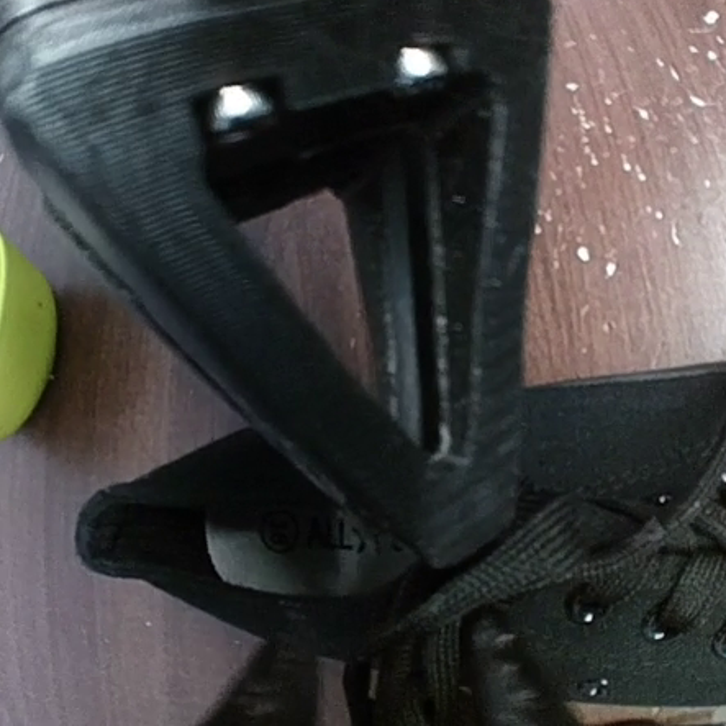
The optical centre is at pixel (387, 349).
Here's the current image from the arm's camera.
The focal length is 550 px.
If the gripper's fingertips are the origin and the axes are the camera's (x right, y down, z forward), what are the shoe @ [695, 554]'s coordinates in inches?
[2.3, -0.5, -0.1]
